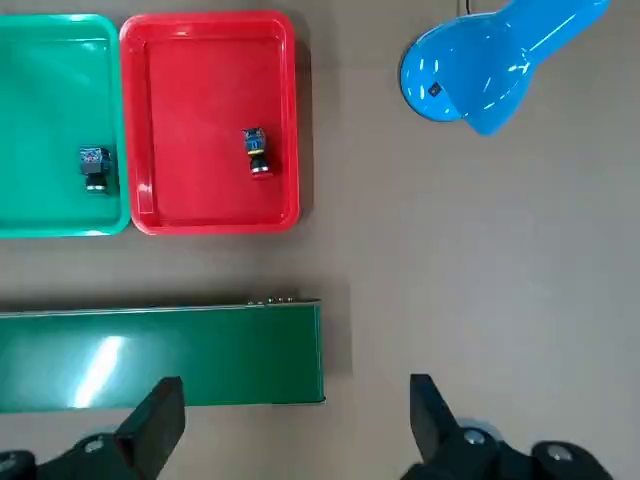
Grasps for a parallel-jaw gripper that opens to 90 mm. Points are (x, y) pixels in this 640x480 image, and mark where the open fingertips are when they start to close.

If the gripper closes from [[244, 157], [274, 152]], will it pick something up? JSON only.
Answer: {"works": true}

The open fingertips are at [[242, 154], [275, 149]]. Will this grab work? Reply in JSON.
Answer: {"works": true}

